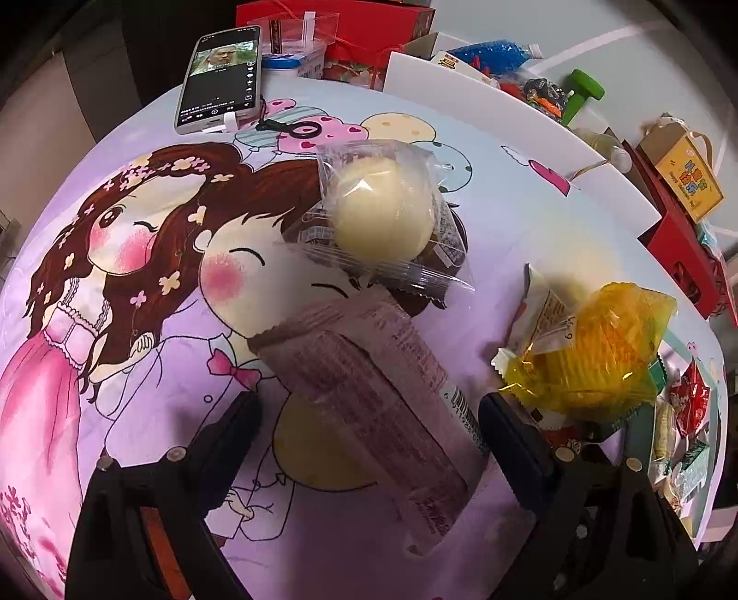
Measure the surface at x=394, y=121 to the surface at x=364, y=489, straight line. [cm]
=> 25.6cm.
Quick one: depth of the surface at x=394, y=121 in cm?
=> 19.7cm.
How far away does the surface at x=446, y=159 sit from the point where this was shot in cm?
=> 18.6cm.
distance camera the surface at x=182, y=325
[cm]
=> 11.5cm.
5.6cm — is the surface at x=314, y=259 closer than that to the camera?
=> Nope.
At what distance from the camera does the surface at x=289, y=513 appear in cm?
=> 9.7cm.
